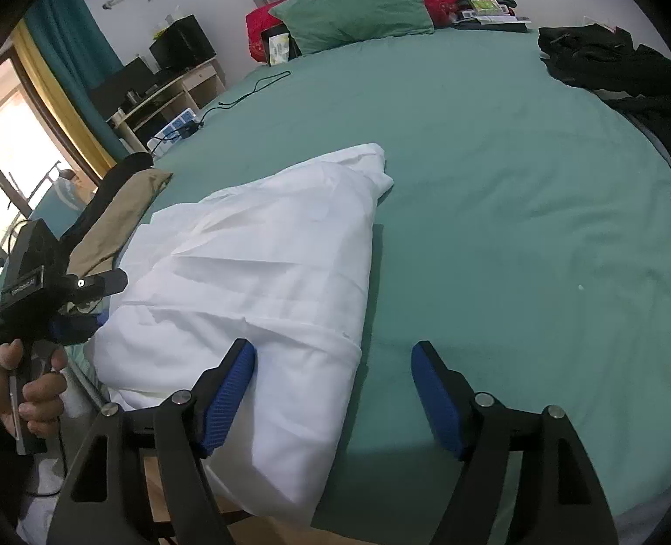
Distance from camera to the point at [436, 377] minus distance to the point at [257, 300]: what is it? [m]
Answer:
-0.037 meters
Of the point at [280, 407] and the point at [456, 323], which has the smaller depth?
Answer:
The point at [280, 407]
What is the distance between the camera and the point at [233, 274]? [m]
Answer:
0.130 meters
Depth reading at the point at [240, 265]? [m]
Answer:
0.130 meters
